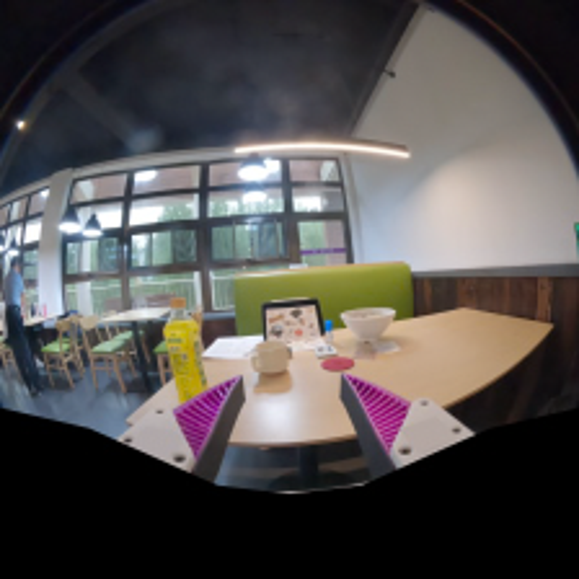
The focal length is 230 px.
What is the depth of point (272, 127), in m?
2.72
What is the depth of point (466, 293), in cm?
100.7
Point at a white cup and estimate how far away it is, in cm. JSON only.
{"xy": [267, 357], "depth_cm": 54.1}
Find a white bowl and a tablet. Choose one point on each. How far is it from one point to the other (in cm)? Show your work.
White bowl: at (365, 324), depth ~ 71.2 cm
Tablet: at (295, 319), depth ~ 95.7 cm
Difference across the image ~ 22.6 cm
Depth difference = 95.7 - 71.2 = 24.5 cm
Distance = sqrt(difference across the image**2 + depth difference**2) = sqrt(22.6**2 + 24.5**2) = 33.3 cm
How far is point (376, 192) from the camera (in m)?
2.61
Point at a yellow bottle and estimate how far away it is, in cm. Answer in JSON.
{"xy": [182, 332], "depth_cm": 37.5}
